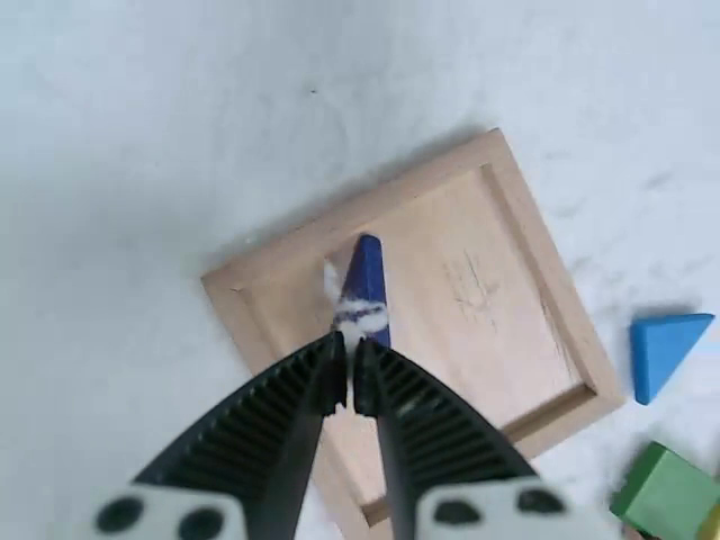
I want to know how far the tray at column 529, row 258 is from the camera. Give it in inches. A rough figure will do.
8 inches.
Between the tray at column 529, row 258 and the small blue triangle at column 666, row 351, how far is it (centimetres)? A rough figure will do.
7 centimetres.
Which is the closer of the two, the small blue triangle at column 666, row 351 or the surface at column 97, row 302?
The surface at column 97, row 302.
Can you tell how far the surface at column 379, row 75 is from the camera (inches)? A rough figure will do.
7 inches.
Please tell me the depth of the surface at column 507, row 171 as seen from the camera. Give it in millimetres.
189 millimetres.
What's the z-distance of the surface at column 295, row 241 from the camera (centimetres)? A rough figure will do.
18 centimetres.
